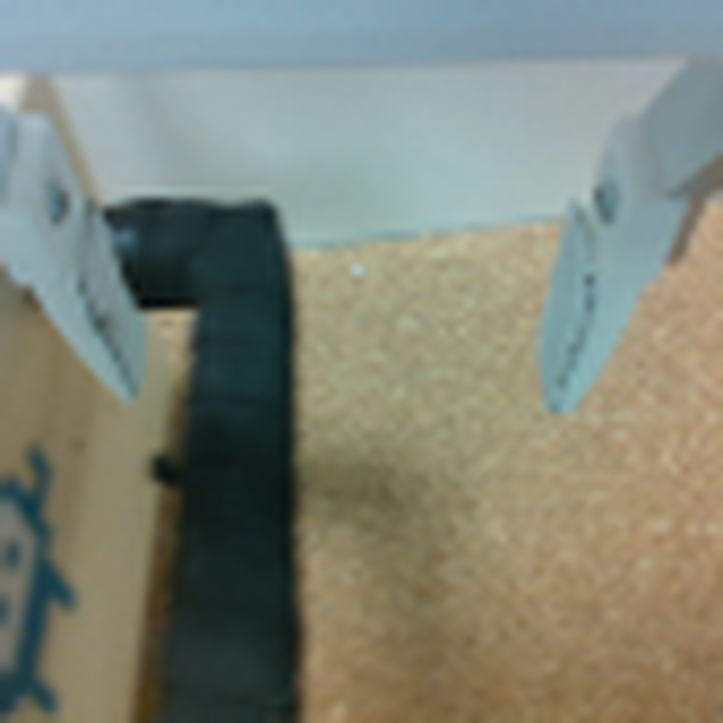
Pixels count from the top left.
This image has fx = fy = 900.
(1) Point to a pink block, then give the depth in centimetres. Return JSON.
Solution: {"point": null, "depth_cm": null}
(2) Find the depth of the black handle at pixel (219, 434). Report lengths in centimetres. Round it. Return JSON.
Solution: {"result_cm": 21}
